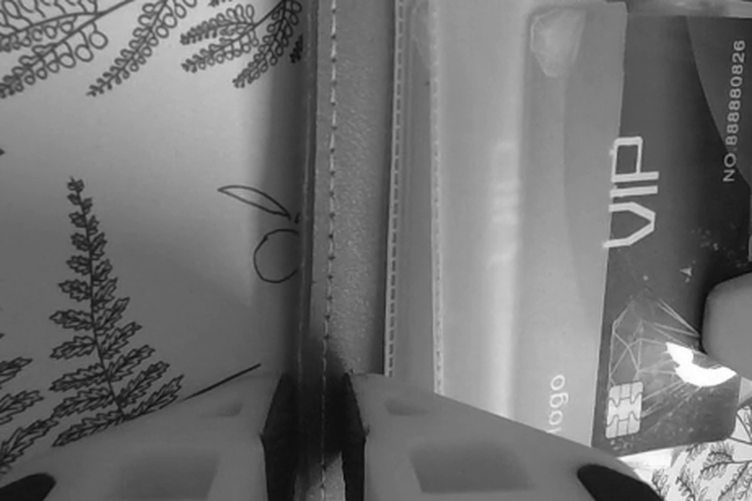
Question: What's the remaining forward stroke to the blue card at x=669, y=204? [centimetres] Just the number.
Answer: 4

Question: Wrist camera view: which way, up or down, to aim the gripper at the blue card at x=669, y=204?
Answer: up

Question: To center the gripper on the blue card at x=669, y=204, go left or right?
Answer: right

